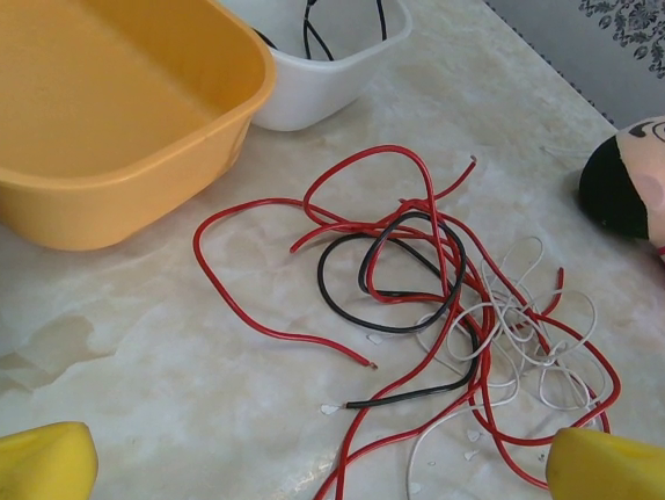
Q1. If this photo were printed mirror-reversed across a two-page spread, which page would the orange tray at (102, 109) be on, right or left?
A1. Right

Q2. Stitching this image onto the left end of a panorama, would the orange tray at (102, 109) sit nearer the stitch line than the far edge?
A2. No

